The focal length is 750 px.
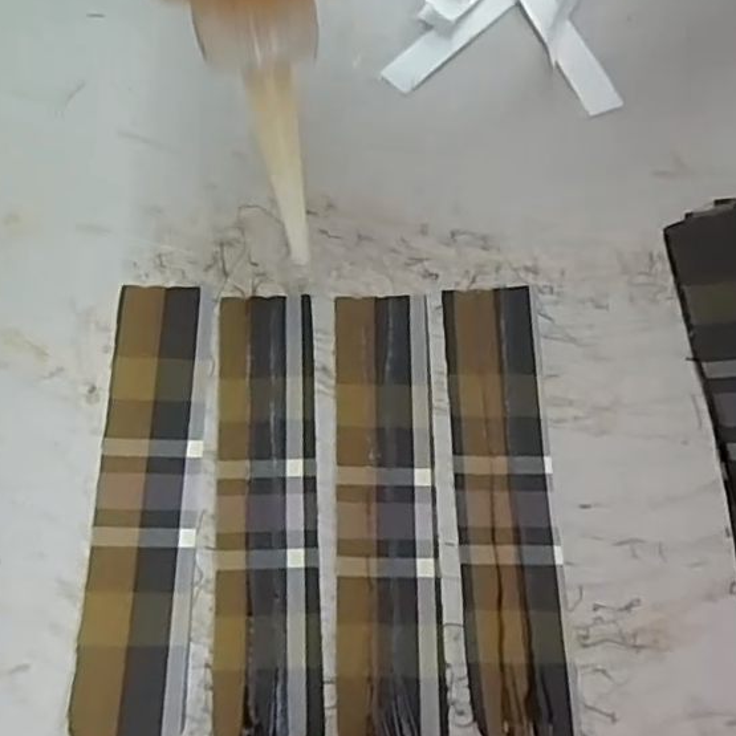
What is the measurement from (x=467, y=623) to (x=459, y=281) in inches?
4.42

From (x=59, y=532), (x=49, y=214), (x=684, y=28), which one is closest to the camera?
(x=59, y=532)

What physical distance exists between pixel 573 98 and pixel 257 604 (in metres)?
0.219

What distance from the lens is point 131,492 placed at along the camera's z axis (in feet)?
0.777

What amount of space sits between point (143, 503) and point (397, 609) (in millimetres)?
85

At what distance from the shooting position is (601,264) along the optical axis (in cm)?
27.1

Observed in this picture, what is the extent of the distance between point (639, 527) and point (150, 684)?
156 millimetres

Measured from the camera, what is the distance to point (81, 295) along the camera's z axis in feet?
0.834

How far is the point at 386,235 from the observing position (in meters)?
0.271

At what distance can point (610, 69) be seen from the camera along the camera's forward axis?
29.5cm

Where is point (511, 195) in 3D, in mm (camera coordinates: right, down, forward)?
(53, -65, 278)

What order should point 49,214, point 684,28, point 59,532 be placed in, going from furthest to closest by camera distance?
point 684,28 → point 49,214 → point 59,532

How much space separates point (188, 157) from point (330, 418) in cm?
11.4

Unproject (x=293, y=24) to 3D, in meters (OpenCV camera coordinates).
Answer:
(-0.018, -0.082, 0.173)

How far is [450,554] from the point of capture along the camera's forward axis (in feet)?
0.785

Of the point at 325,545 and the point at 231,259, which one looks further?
the point at 231,259

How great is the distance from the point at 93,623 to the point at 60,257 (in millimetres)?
122

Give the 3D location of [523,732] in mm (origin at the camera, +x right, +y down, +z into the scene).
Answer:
(44, 103, 224)

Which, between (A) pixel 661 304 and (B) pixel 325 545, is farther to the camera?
(A) pixel 661 304

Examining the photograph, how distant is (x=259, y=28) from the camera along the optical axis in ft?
0.559

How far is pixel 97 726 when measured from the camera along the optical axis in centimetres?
21.6

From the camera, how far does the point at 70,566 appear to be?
0.230m

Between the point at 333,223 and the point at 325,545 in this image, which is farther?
the point at 333,223
